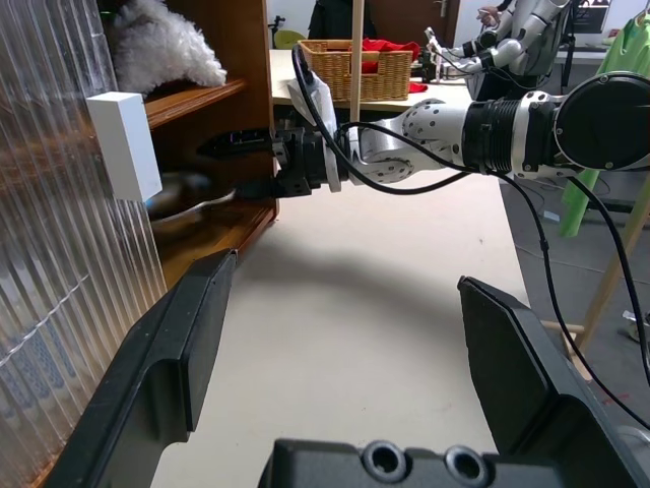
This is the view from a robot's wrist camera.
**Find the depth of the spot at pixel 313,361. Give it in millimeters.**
roughly 296 millimeters

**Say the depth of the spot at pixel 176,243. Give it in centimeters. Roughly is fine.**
roughly 40 centimeters

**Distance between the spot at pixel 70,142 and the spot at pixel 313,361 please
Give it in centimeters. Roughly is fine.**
roughly 21 centimeters

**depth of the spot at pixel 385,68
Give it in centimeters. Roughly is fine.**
roughly 103 centimeters

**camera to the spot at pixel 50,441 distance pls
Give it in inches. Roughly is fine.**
roughly 8 inches

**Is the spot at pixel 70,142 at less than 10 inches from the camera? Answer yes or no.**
yes

